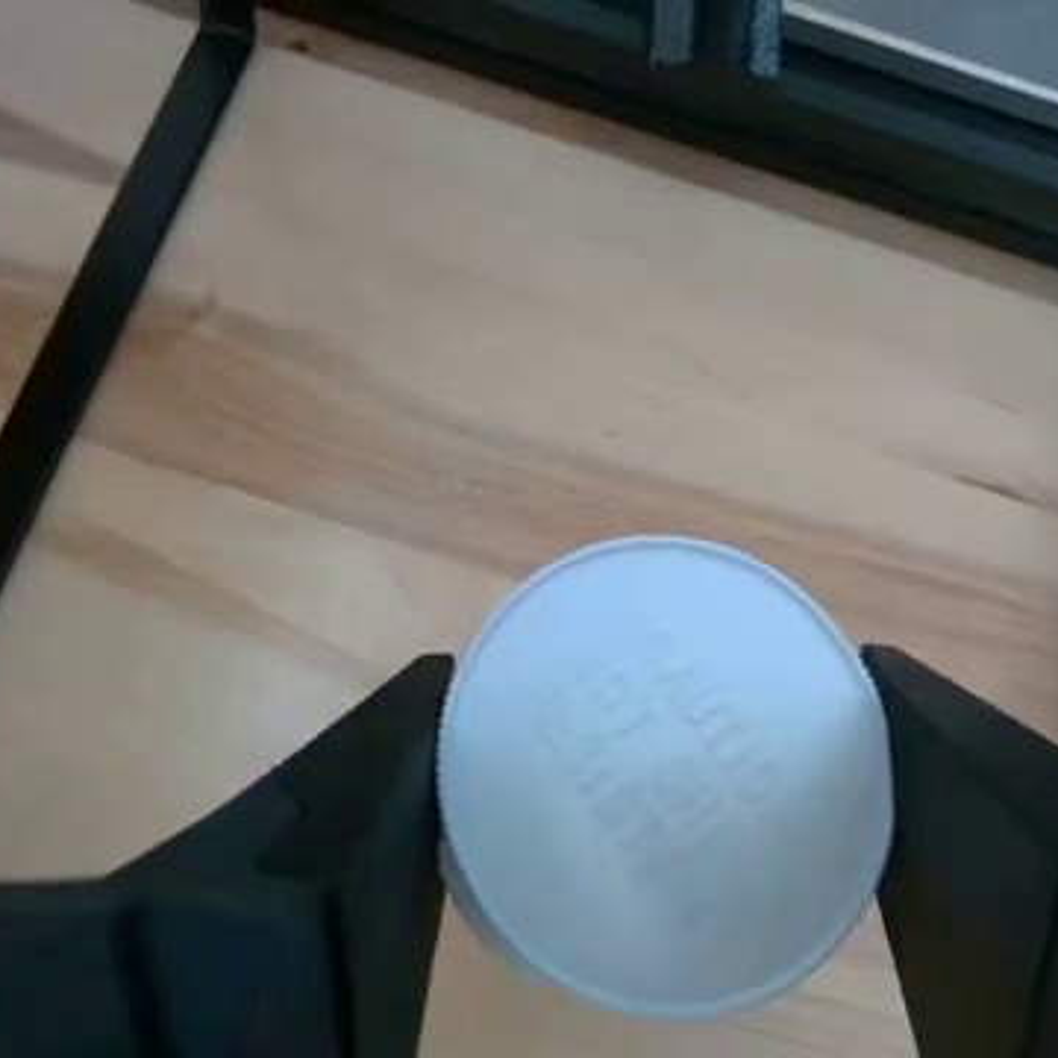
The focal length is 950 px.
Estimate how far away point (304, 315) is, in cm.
16.5
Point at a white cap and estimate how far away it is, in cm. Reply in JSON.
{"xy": [668, 797], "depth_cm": 8.3}
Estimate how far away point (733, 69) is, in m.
0.175
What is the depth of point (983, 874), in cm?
7.0
